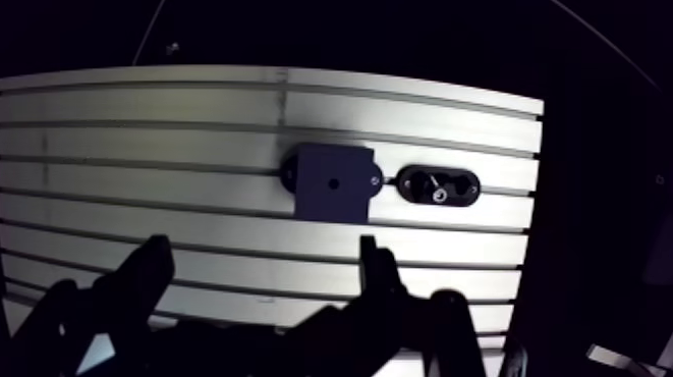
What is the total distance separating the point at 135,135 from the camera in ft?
1.44

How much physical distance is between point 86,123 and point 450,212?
0.49m

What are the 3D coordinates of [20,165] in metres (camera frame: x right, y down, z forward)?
(-0.465, -0.038, 0.436)

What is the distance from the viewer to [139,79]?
1.413ft

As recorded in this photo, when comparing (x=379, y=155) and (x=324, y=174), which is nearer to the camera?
(x=324, y=174)

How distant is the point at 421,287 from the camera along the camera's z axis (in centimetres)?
47.6

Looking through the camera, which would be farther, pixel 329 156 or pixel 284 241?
pixel 284 241

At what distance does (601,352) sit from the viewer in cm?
155.6

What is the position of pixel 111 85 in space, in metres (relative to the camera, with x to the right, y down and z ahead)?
(-0.292, -0.137, 0.434)

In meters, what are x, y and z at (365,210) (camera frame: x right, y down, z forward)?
(0.028, 0.022, 0.390)

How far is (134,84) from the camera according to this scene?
1.434 ft

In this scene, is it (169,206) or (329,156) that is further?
(169,206)

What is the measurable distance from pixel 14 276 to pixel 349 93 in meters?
0.59

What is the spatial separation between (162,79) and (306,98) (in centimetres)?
18.2

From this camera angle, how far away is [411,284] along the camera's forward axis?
47.5cm

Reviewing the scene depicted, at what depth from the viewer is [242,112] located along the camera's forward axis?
44.1 cm

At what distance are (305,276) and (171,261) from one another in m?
0.31

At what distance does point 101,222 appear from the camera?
452 millimetres

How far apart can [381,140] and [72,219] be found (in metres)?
0.43

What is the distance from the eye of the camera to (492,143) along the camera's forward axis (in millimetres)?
455

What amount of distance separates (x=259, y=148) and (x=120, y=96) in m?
0.20
